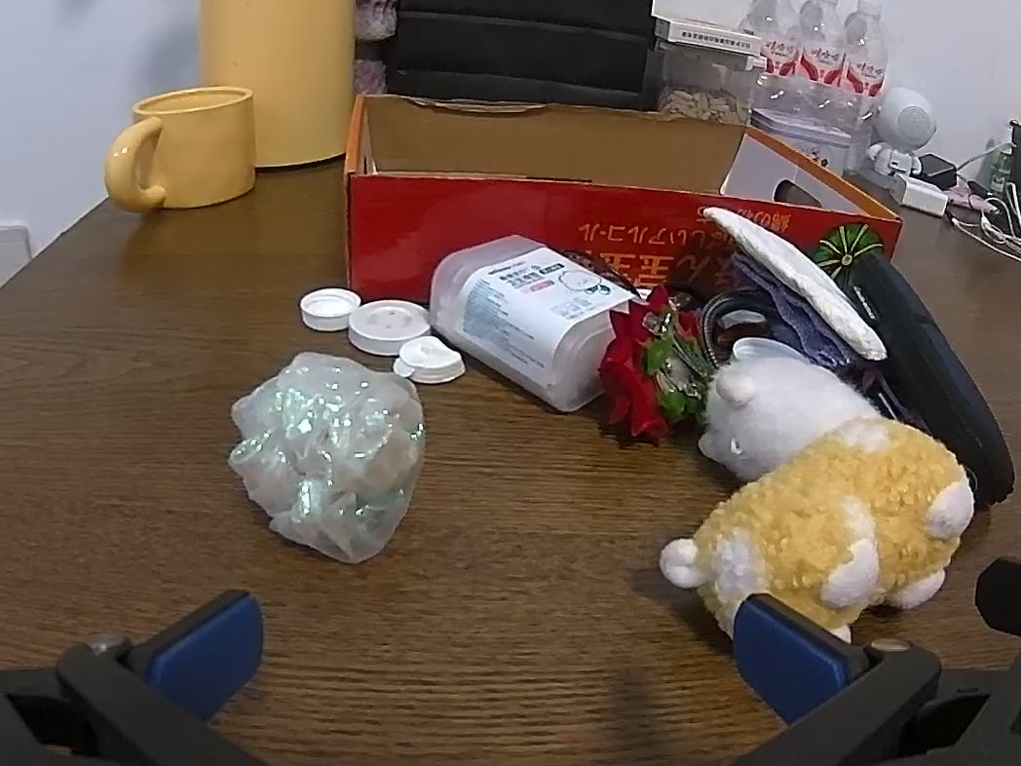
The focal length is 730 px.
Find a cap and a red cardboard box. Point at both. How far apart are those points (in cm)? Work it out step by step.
Cap: pixel (382, 325), depth ≈ 33.7 cm
Red cardboard box: pixel (441, 179), depth ≈ 33.1 cm
Offset in the image plane ≈ 7.5 cm
Depth offset = 33.7 − 33.1 = 0.6 cm
Distance = √(offset in the image plane² + depth offset²) = √(7.5² + 0.6²) = 7.5 cm
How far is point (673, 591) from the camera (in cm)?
23.1
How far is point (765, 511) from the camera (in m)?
0.196
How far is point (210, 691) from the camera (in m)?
0.115
